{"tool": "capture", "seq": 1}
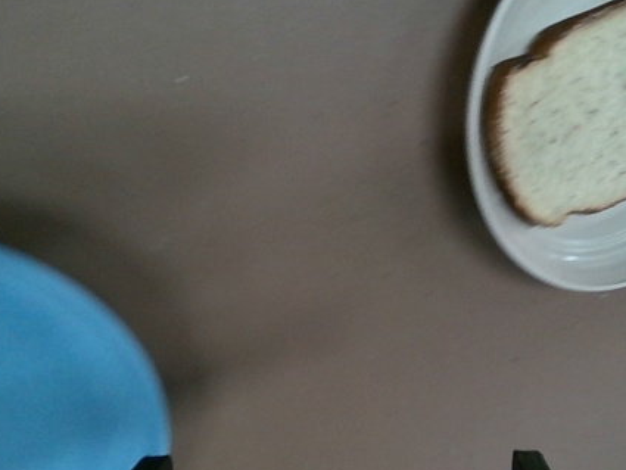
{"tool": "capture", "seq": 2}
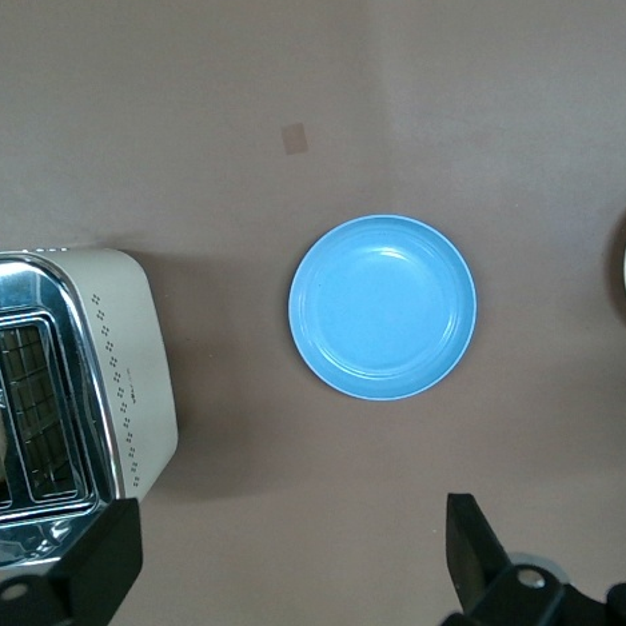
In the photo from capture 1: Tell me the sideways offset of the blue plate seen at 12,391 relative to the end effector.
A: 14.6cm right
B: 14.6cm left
B

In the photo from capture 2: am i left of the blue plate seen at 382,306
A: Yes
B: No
A

